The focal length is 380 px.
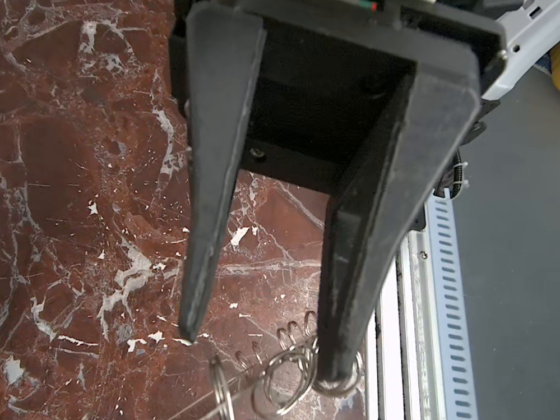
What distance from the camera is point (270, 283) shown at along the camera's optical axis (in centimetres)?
40.9

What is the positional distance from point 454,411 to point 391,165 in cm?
40.9

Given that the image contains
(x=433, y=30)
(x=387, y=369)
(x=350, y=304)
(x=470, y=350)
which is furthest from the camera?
(x=470, y=350)

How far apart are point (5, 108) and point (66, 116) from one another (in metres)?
0.063

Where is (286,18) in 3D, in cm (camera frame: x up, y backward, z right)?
(4.9, -10.7, 0.1)

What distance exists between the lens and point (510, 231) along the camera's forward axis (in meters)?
0.548

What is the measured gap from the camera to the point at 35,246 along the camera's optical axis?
13.63 inches

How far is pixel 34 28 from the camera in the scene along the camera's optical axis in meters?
0.446

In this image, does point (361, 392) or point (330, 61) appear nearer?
point (330, 61)

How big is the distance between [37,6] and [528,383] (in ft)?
2.394

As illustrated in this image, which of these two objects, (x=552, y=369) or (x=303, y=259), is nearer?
(x=303, y=259)

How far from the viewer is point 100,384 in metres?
0.318

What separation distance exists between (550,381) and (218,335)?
0.395 meters

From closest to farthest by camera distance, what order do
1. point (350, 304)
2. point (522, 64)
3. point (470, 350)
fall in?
1. point (350, 304)
2. point (522, 64)
3. point (470, 350)

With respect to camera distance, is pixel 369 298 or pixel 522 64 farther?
pixel 522 64

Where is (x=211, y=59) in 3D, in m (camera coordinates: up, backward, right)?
(0.037, -0.100, -0.018)

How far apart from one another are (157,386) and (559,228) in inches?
22.65

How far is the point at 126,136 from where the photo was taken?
1.400ft

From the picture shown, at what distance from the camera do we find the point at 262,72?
0.392 feet

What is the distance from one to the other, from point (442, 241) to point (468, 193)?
91 mm

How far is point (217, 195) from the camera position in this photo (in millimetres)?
93

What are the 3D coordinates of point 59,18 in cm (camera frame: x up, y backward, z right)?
(22.6, -46.2, -28.1)

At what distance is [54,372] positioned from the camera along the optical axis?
0.310m
